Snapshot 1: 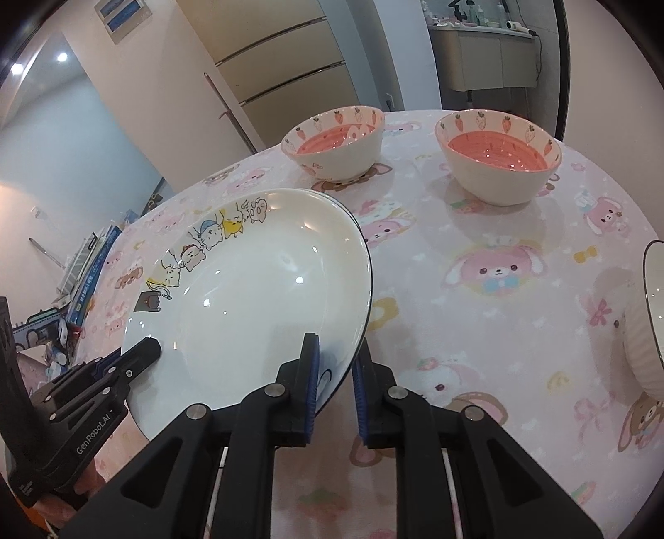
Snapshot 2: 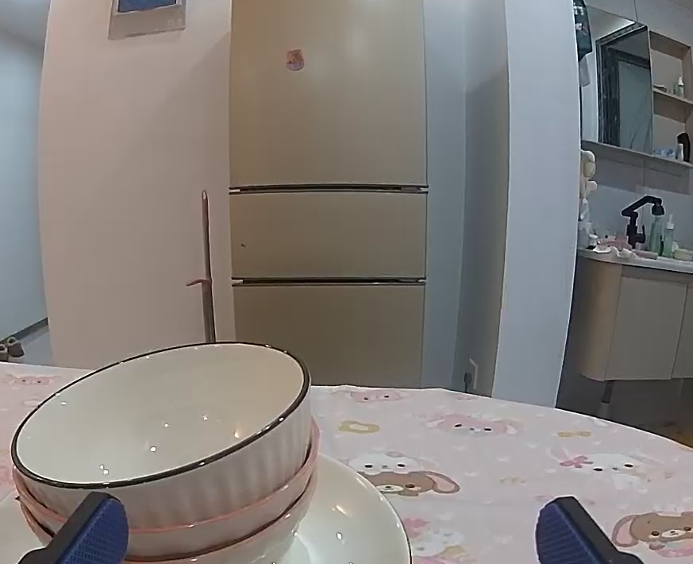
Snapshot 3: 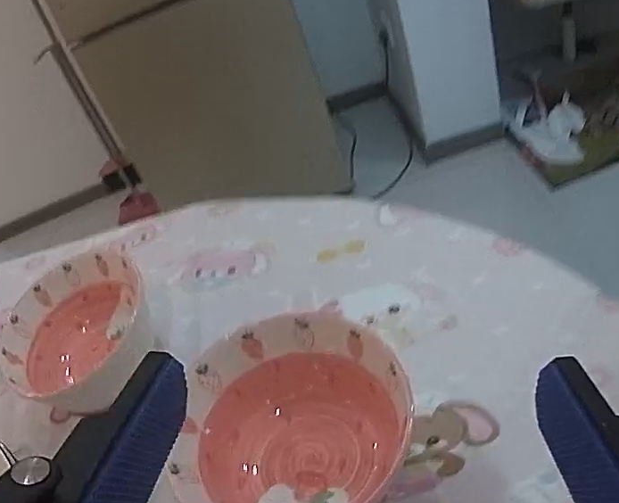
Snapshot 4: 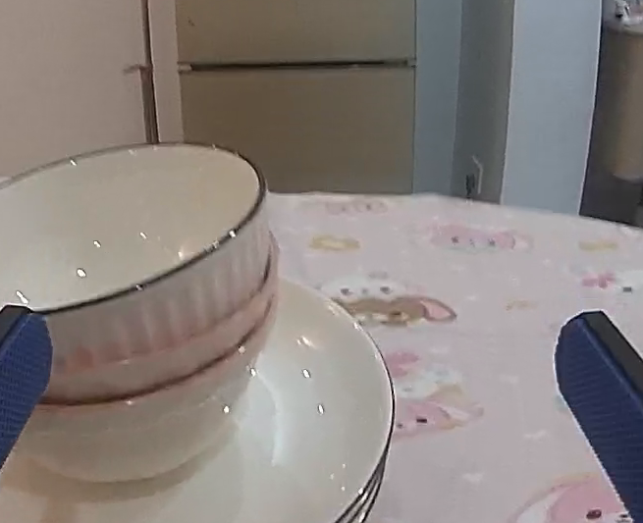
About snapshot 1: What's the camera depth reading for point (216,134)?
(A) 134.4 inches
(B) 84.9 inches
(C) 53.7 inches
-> (C) 53.7 inches
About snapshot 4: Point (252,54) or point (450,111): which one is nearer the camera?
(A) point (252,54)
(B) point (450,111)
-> (A) point (252,54)
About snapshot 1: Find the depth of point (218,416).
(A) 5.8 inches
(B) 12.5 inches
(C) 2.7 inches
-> (C) 2.7 inches
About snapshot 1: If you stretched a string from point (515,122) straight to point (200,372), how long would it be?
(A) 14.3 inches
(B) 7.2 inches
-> (A) 14.3 inches
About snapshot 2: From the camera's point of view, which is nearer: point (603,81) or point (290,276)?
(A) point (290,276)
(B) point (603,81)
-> (A) point (290,276)
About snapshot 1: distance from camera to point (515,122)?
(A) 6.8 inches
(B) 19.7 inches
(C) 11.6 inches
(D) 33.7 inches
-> (A) 6.8 inches
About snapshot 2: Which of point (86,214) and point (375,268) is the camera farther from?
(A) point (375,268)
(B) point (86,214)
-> (B) point (86,214)
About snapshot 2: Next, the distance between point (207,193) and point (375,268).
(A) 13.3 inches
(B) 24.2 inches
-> (B) 24.2 inches
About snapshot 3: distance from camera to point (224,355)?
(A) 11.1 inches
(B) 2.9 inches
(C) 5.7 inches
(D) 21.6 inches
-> (A) 11.1 inches
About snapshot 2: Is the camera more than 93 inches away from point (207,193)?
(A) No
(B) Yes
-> (A) No
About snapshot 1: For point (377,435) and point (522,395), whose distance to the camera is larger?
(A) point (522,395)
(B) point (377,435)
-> (A) point (522,395)
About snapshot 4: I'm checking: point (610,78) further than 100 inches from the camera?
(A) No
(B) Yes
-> (A) No
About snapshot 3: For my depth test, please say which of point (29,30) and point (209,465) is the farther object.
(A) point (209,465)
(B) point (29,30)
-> (B) point (29,30)
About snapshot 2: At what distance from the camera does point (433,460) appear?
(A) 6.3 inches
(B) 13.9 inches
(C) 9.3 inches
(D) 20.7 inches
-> (B) 13.9 inches
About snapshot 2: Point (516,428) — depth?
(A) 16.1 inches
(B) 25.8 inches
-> (A) 16.1 inches
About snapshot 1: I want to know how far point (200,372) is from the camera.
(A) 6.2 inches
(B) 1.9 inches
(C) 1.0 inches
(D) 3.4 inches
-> (A) 6.2 inches
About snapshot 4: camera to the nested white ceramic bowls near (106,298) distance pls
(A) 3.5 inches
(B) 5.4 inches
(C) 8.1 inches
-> (B) 5.4 inches
